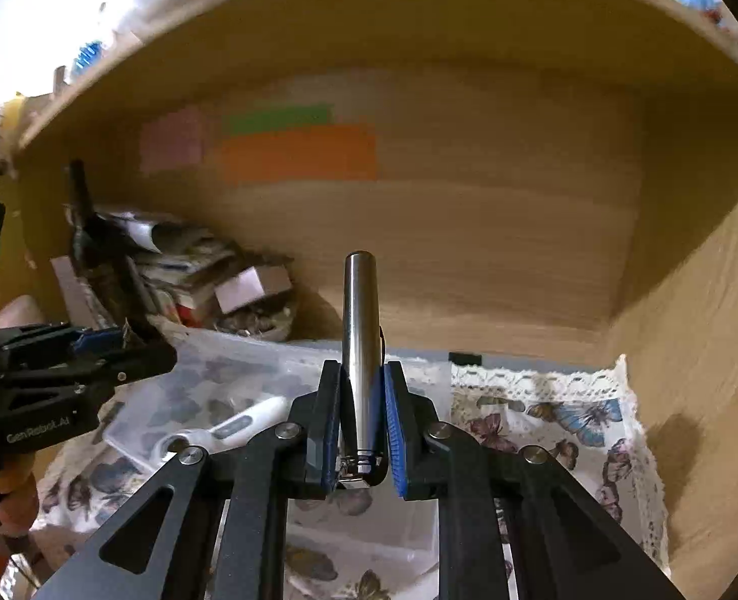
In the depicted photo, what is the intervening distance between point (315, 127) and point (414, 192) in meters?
0.132

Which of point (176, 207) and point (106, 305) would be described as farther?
point (176, 207)

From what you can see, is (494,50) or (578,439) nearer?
(494,50)

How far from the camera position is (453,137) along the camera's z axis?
0.909ft

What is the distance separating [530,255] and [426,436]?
30.4cm

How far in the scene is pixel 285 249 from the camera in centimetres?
39.0

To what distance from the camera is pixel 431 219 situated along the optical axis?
328 millimetres

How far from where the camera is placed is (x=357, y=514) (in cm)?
20.2

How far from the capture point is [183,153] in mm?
349

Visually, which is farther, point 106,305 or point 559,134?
point 106,305

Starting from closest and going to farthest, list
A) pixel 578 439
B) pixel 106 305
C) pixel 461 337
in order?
pixel 578 439 < pixel 106 305 < pixel 461 337

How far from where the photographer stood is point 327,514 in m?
0.201

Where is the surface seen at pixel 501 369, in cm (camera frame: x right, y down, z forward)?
(15.0, 7.9, 32.3)

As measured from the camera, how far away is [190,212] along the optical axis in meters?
0.394

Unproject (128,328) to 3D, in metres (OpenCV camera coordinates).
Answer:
(-0.145, 0.018, 0.147)

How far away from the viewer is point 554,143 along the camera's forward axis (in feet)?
0.815

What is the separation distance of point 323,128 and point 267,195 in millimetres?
112

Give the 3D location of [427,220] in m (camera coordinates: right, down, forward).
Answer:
(0.065, -0.087, 0.330)

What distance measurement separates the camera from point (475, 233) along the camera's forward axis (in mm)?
323

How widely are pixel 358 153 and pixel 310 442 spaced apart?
0.999ft

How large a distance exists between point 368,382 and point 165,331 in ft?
1.177

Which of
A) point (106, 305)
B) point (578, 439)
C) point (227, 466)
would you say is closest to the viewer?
point (227, 466)
